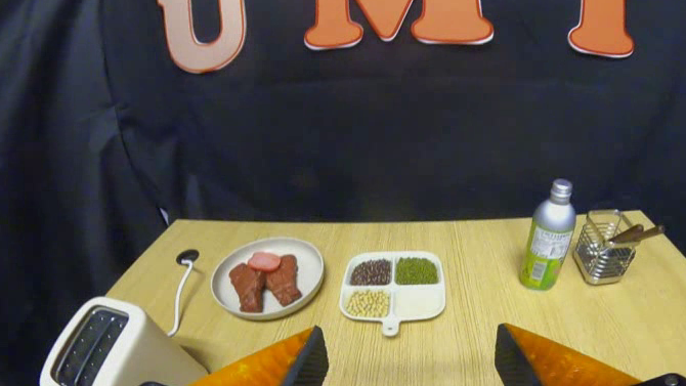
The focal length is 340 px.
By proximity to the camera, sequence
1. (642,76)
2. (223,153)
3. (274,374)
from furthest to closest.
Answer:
(223,153), (642,76), (274,374)

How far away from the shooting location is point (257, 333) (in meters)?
0.434

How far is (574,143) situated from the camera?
563 mm

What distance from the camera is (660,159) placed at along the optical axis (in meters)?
0.500

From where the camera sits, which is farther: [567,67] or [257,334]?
[567,67]

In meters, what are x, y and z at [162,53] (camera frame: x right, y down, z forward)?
(-0.518, -0.425, 0.748)

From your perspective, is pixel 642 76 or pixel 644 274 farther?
pixel 642 76

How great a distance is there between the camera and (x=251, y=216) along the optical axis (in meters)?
0.941

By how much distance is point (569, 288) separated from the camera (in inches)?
16.14

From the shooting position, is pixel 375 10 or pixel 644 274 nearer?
pixel 644 274

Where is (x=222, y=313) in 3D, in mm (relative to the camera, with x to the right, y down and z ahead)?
(-198, 212, 475)

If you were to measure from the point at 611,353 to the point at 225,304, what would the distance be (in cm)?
56.3

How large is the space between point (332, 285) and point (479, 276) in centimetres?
23.4

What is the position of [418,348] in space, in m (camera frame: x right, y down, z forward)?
(0.086, 0.227, 0.375)

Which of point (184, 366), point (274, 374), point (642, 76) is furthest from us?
point (642, 76)

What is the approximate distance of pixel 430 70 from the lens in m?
0.585

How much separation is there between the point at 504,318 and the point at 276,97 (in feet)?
2.165

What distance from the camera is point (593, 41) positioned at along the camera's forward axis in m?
0.441

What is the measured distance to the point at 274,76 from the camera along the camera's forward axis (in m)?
0.689

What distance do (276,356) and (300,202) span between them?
740 mm

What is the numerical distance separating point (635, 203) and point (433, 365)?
0.661 m

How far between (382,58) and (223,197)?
621mm

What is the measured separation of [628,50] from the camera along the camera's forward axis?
1.371 ft
